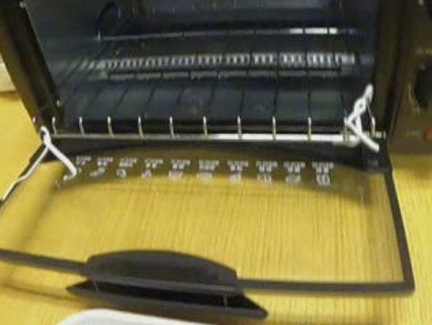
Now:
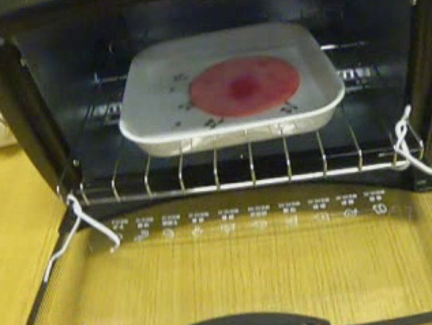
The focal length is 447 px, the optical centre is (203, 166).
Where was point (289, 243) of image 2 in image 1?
[236, 203]
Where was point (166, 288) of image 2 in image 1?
[114, 228]
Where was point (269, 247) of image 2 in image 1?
[216, 204]
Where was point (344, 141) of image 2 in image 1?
[303, 111]
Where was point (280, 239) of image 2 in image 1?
[228, 198]
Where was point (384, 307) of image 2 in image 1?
[311, 275]
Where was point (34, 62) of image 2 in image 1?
[33, 6]
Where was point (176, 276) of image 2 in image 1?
[126, 219]
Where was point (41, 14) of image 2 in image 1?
out of view
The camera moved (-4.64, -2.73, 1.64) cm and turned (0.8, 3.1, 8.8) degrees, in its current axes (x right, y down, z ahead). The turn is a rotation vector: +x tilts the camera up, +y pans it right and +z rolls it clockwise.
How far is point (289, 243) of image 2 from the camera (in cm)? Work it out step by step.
In image 1: (236, 203)
Lens distortion: too large to triangulate
Depth by eye ~ 28.4 cm
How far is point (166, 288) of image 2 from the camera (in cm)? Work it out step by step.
In image 1: (114, 228)
Lens distortion: too large to triangulate
Depth by eye ~ 27.8 cm
